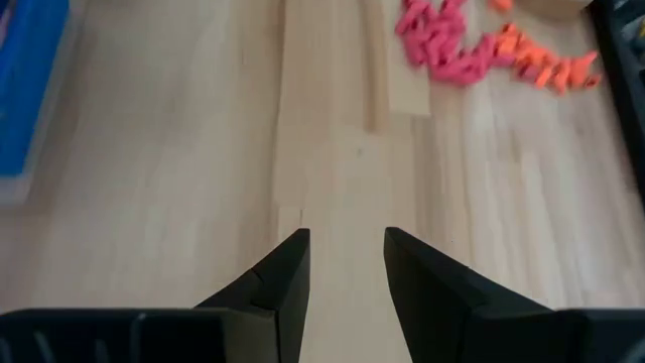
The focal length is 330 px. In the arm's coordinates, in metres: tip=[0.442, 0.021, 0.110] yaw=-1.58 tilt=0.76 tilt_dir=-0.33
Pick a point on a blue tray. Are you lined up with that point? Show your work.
Blue tray: at (27, 51)
Going straight down, the gripper lands at: (285, 270)
Offset right in the image ~ -0.147 m
Offset up in the image ~ 0.099 m
Image right, in the arm's axes = (cos(yaw), sin(yaw)) = (cos(-1.58), sin(-1.58)) = (-0.009, -1.000)
Image up, in the arm's axes = (-sin(yaw), cos(yaw)) = (1.000, -0.009)
Move = offset right * image right + offset up * image up = -0.147 * (-0.009, -1.000) + 0.099 * (1.000, -0.009) = (0.100, 0.146) m
Goal = tip + move = (0.442, 0.021) + (0.100, 0.146) = (0.542, 0.167) m
Length of the move = sqrt(0.100**2 + 0.146**2) = 0.177 m
Lined up (within 0.02 m)? 0.177 >= 0.02, so no
